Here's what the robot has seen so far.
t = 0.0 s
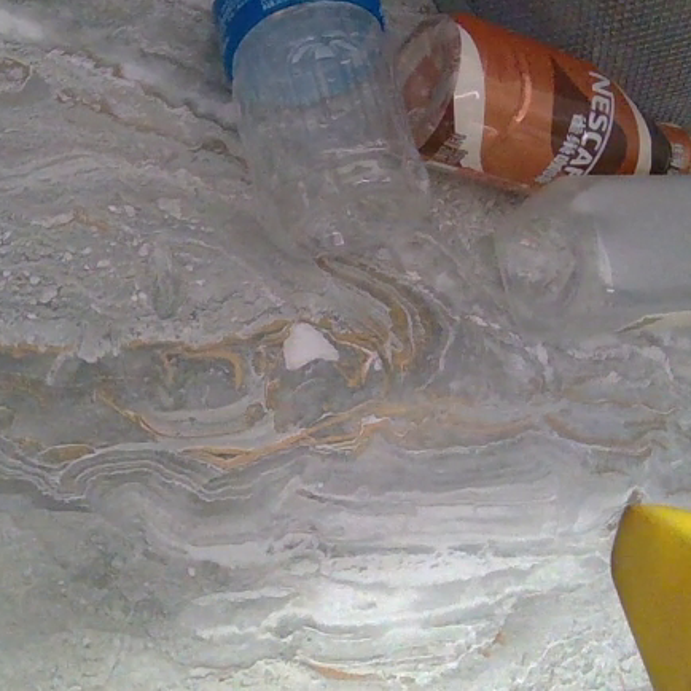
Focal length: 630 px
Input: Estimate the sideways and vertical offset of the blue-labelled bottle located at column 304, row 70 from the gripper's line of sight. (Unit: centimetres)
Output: 0.3 centimeters right and 5.4 centimeters up.
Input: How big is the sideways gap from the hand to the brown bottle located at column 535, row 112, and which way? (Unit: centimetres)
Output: 9.0 centimeters right.
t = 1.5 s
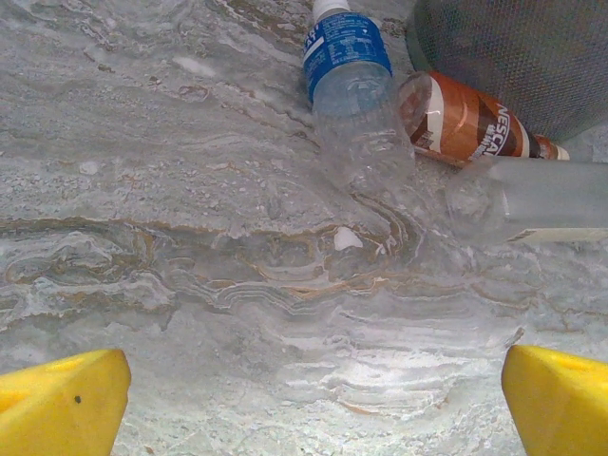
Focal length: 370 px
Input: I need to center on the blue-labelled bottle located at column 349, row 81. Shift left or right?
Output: Right.
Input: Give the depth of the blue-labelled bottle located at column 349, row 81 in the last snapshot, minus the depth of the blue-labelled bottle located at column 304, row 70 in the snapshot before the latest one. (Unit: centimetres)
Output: 4.0 centimeters.
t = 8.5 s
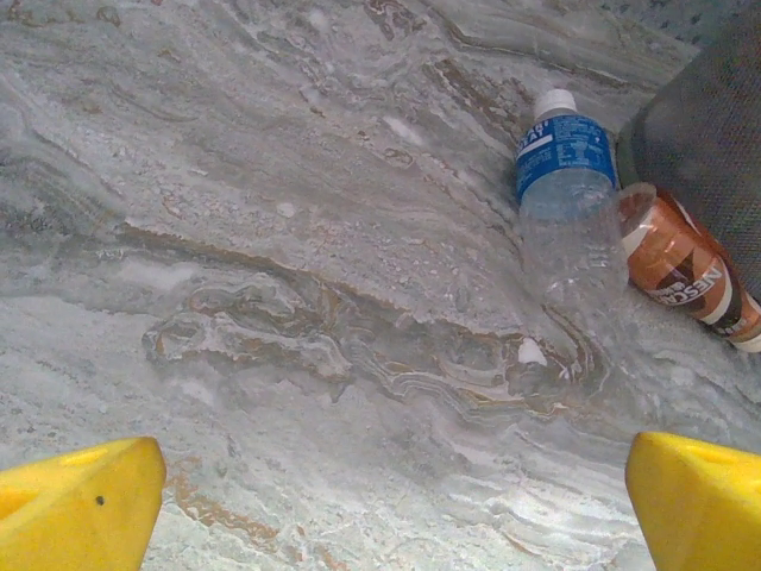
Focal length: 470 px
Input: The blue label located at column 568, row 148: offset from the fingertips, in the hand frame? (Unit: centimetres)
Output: 11.6 centimeters right, 2.2 centimeters up and 24.7 centimeters forward.
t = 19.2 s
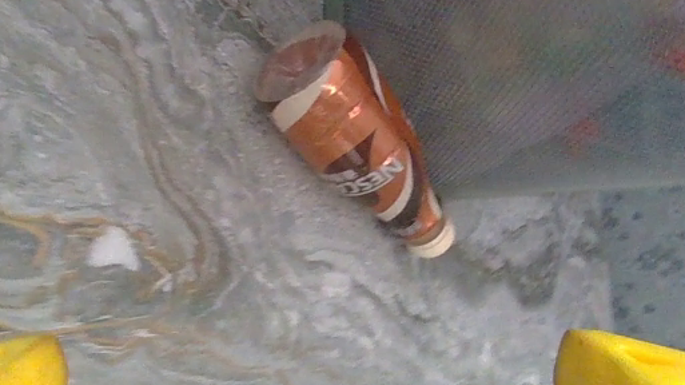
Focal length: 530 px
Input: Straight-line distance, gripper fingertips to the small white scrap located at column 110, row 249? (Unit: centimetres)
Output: 14.7 centimeters.
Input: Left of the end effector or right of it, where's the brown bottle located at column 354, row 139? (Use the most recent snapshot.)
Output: Right.
